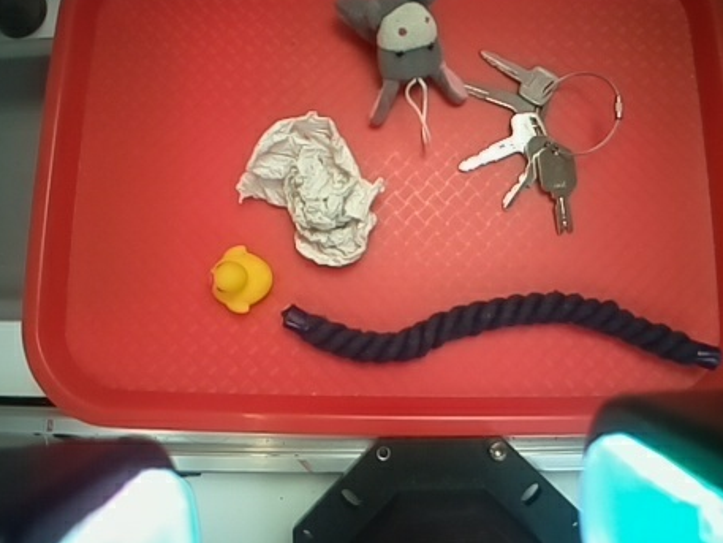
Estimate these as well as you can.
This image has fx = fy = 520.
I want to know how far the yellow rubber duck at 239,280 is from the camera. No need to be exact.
Roughly 30 cm from the viewpoint.

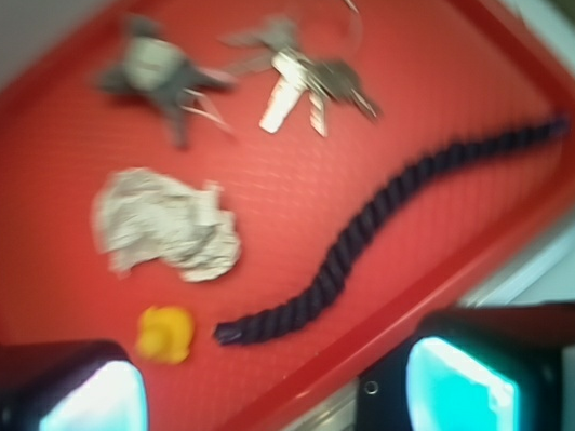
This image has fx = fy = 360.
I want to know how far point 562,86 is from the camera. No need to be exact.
Roughly 21 cm from the viewpoint.

